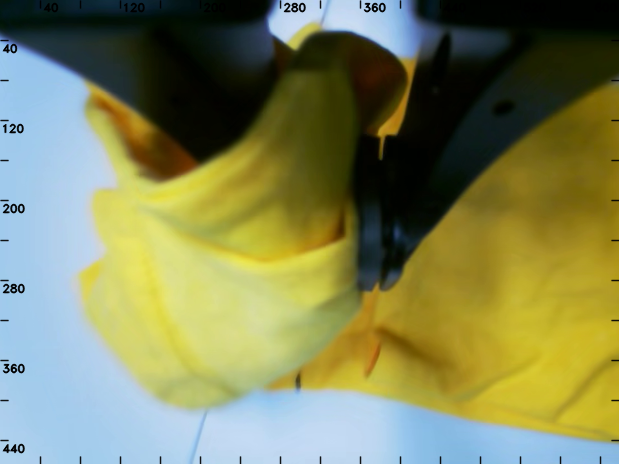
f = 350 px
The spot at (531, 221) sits 20.4 centimetres from the camera.
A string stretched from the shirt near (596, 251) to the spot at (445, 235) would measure 9.1 centimetres.
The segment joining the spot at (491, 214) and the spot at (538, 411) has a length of 12.7 centimetres.
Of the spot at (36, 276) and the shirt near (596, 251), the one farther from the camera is the spot at (36, 276).
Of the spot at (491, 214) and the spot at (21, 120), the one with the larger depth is the spot at (21, 120).
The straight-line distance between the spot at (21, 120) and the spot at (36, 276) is 11.2 centimetres.
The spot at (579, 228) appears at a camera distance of 19.9 centimetres.
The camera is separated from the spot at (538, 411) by 20.6 centimetres.
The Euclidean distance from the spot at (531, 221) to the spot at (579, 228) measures 2.9 centimetres.
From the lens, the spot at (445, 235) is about 21.4 centimetres away.
